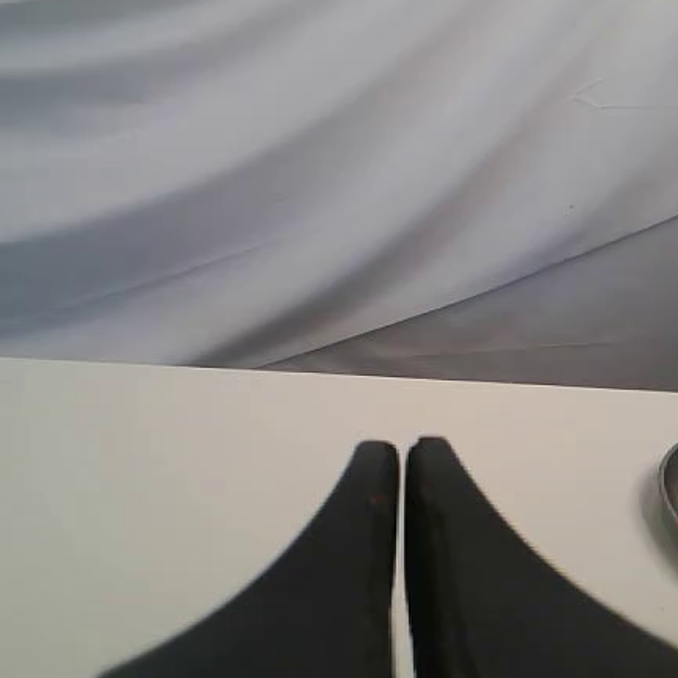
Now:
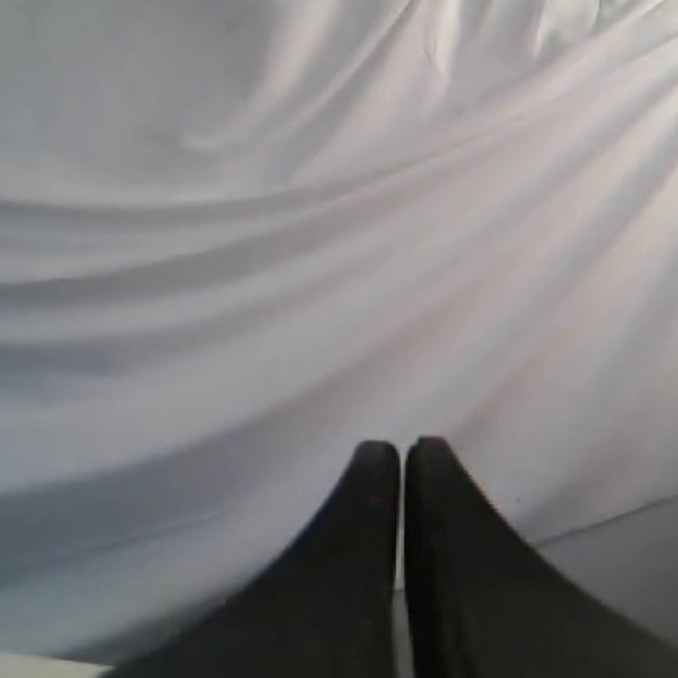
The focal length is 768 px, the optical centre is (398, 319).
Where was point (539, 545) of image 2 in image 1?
[587, 254]
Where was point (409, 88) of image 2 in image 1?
out of view
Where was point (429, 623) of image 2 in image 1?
on the gripper
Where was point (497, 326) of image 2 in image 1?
[545, 12]
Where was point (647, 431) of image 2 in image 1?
out of view
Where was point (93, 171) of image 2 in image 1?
out of view
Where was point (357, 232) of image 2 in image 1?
out of view
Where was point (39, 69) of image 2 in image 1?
out of view
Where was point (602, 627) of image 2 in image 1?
on the gripper
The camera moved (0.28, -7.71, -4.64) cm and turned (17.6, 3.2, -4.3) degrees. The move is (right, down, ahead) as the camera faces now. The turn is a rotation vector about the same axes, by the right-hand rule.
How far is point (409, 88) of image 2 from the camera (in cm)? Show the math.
Match in image 1: out of view, so can't triangulate
Depth by eye ≈ 120.5 cm
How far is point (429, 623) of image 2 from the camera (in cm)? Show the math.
Match in image 1: it moves with the camera, so can't triangulate
Depth by eye ≈ 9.0 cm
